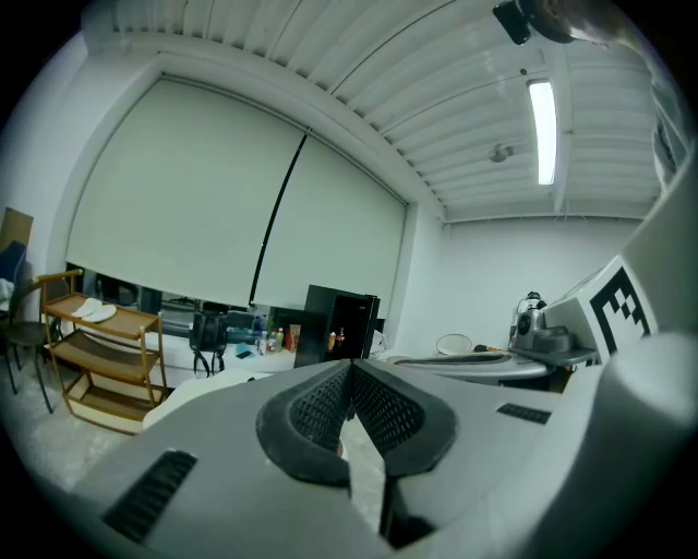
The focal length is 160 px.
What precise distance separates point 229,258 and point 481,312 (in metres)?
3.204

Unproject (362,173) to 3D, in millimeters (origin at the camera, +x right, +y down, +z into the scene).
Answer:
(149, -1259, 1771)

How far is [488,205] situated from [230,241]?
3481 millimetres

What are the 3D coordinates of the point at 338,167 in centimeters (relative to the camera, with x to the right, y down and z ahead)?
(-12.3, -118.4, 156.6)

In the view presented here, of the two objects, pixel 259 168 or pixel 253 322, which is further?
pixel 253 322

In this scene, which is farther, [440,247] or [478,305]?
[440,247]

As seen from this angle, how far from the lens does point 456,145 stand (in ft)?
4.498

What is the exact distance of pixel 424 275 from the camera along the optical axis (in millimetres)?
2383

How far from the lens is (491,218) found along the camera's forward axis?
87.61 inches

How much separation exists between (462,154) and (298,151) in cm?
183.9

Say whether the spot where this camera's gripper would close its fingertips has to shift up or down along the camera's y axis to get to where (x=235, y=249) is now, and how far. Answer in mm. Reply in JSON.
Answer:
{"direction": "up", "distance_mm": 269}

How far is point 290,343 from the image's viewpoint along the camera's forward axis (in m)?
1.340

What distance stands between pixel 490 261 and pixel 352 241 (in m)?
2.265

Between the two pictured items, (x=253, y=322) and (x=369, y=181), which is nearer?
(x=253, y=322)

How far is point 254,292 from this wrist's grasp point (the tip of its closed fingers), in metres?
1.317

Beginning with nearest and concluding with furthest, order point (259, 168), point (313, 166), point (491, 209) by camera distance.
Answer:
point (259, 168) → point (313, 166) → point (491, 209)

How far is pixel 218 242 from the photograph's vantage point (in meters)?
0.994

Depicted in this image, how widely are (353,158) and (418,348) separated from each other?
284.0 cm

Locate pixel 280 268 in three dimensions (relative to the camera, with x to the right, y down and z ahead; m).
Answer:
(-0.573, -0.086, 1.304)

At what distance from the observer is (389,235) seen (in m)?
2.122

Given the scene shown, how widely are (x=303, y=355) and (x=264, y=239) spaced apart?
0.934 metres

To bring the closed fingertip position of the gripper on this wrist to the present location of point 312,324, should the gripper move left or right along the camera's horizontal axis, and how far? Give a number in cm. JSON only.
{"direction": "left", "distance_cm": 26.3}

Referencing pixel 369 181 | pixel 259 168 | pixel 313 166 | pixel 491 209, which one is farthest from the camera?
pixel 491 209

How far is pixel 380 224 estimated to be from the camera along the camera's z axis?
1.997 m

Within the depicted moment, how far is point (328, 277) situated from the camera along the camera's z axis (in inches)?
62.83

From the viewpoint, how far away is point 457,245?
8.492ft

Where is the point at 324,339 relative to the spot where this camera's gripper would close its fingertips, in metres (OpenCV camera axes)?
(-0.163, 0.313, 0.845)
